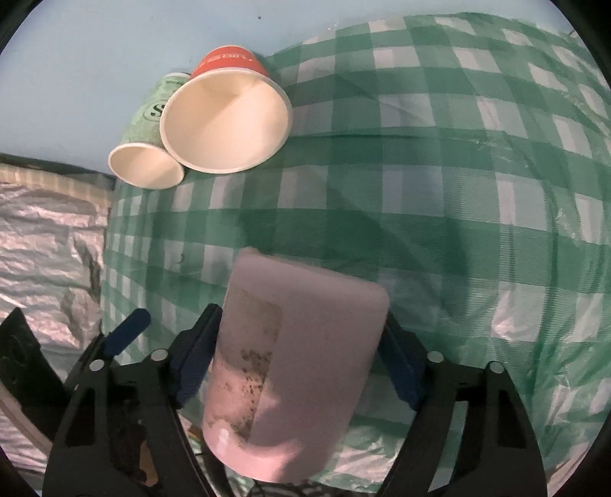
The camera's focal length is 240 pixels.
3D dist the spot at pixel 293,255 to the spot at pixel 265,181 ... 60 mm
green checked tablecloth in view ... true
